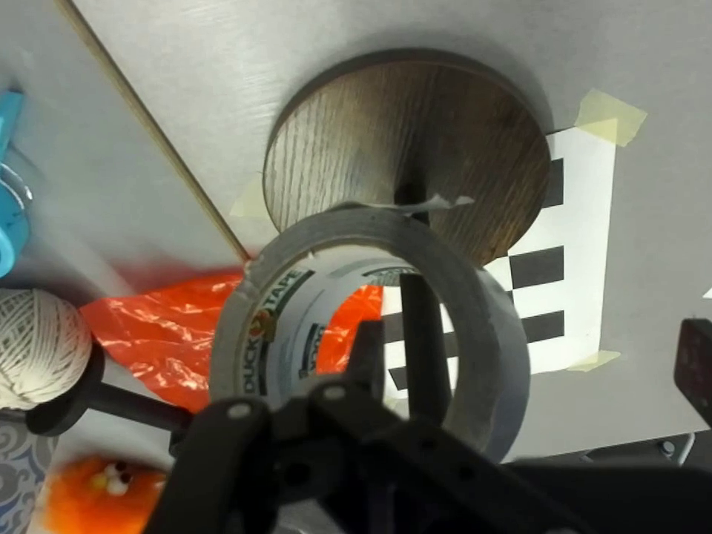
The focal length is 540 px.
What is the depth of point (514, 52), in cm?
27.9
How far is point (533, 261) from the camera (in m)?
0.402
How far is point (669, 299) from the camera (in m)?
0.452
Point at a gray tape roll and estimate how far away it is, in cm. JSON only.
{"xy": [492, 319], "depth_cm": 15.9}
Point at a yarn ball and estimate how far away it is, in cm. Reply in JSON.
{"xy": [18, 348], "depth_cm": 32.6}
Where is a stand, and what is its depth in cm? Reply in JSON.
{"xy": [348, 133], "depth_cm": 29.0}
